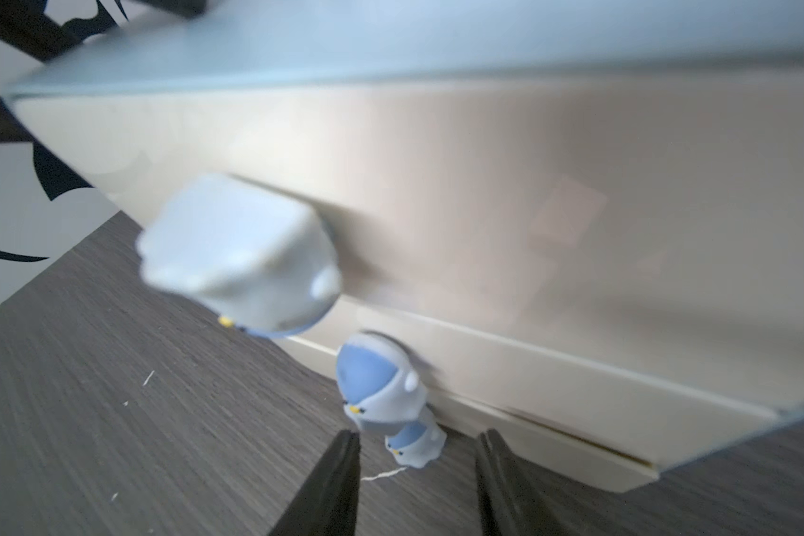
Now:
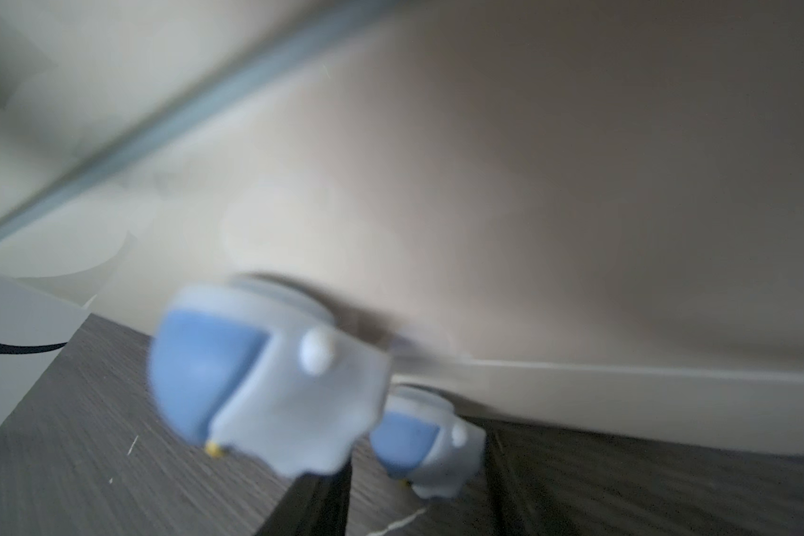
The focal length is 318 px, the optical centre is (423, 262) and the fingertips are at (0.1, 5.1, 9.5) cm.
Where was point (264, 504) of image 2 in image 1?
[281, 446]
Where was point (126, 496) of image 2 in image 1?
[145, 418]
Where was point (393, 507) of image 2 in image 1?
[382, 463]
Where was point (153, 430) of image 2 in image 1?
[170, 369]
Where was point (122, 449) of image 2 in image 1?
[136, 379]
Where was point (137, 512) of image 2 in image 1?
[158, 434]
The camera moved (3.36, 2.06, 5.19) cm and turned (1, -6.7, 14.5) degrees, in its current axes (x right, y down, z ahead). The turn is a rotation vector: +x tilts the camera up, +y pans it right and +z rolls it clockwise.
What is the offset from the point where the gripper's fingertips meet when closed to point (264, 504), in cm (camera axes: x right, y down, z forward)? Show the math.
In image 1: (281, 446)
Lens distortion: small
Corrected for the turn = (281, 446) rotated by (-1, 6.7, -14.5) degrees = (371, 471)
Disparity in x = 371 - 264 = 107 px
Pixels from centre = 371 - 423 = -52 px
Depth = (focal length * move right - pixels from centre * move ahead) / disparity = (318 * 3.36 - (-52) * 5.19) / 107 = (1068.48 - (-269.88)) / 107 = 1338.36 / 107 = 12.5 cm
Right of the camera ≈ -6.3 cm
Down from the camera ≈ 8.9 cm
Offset = (right, down, depth) - fingertips = (-6.3, 8.9, 12.5) - (0.1, 5.1, 9.5) = (-6.4, 3.8, 3.0) cm
Would closing now pinch that exact spot? no
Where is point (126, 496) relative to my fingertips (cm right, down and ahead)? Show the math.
In image 1: (145, 418)
Lens distortion: small
Corrected for the turn = (145, 418) rotated by (-1, 6.7, -14.5) degrees = (246, 468)
Disparity in x = 246 - 126 = 120 px
Pixels from centre = 246 - 423 = -177 px
Depth = (focal length * move right - pixels from centre * move ahead) / disparity = (318 * 3.36 - (-177) * 5.19) / 120 = (1068.48 - (-918.63)) / 120 = 1987.11 / 120 = 16.6 cm
Right of the camera ≈ -15.5 cm
Down from the camera ≈ 11.4 cm
Offset = (right, down, depth) - fingertips = (-15.5, 11.4, 16.6) - (0.1, 5.1, 9.5) = (-15.6, 6.3, 7.1) cm
Would closing now pinch that exact spot? no
